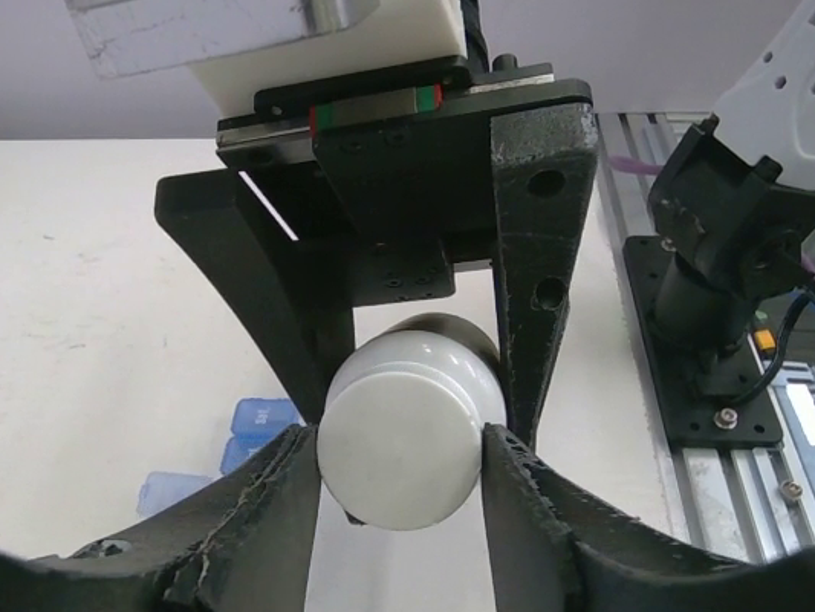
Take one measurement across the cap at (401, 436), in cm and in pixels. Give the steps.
Physical span ~ 5.0 cm
Endpoints: (362, 521), (449, 337)
Span in pixels = sqrt((449 - 362)**2 + (521 - 337)**2) = 204 px
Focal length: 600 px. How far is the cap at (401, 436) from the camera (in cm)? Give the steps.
Depth = focal length * physical span / span in pixels = 600 * 5.0 / 204 = 14.7 cm
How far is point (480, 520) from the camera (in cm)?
35.1
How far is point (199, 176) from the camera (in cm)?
13.7
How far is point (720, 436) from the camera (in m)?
0.373
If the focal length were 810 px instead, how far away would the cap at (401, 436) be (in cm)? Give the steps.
Depth = focal length * physical span / span in pixels = 810 * 5.0 / 204 = 19.9 cm
